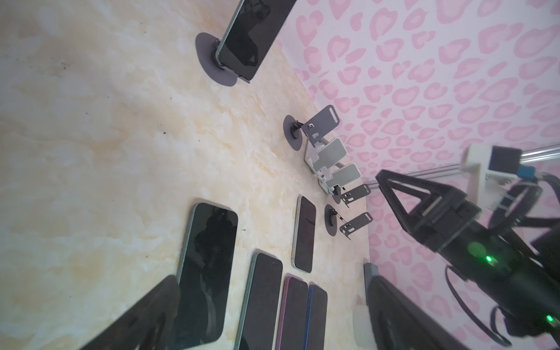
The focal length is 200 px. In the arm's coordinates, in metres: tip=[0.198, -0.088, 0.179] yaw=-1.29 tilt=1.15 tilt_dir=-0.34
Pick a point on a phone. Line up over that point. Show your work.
Phone: at (207, 254)
Spot straight below the gripper: (136, 270)
Offset right in the image ≈ 0.073 m
Offset up in the image ≈ 0.014 m
Image right, in the arm's axes = (cos(yaw), sin(yaw)) = (cos(-1.29), sin(-1.29)) = (0.277, -0.961)
Image up, in the arm's axes = (-sin(yaw), cos(yaw)) = (0.961, 0.277)
Move = offset right × image right + offset up × image up = 0.073 × (0.277, -0.961) + 0.014 × (0.961, 0.277) = (0.034, -0.066) m
Goal = tip + move = (0.198, -0.088) + (0.034, -0.066) = (0.232, -0.154) m
Length of the move = √(0.034² + (-0.066)²) = 0.074 m
Already lined up (within 0.02 m)? 0.074 ≥ 0.02, so no
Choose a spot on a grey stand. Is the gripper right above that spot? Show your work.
Grey stand: at (207, 41)
Spot straight below the gripper: (136, 270)
Offset right in the image ≈ 0.031 m
Offset up in the image ≈ 0.324 m
Image right, in the arm's axes = (cos(yaw), sin(yaw)) = (cos(-1.29), sin(-1.29)) = (0.277, -0.961)
Image up, in the arm's axes = (-sin(yaw), cos(yaw)) = (0.961, 0.277)
Move = offset right × image right + offset up × image up = 0.031 × (0.277, -0.961) + 0.324 × (0.961, 0.277) = (0.320, 0.060) m
Goal = tip + move = (0.198, -0.088) + (0.320, 0.060) = (0.518, -0.028) m
Length of the move = √(0.320² + 0.060²) = 0.326 m
Lined up (within 0.02 m)? 0.326 ≥ 0.02, so no
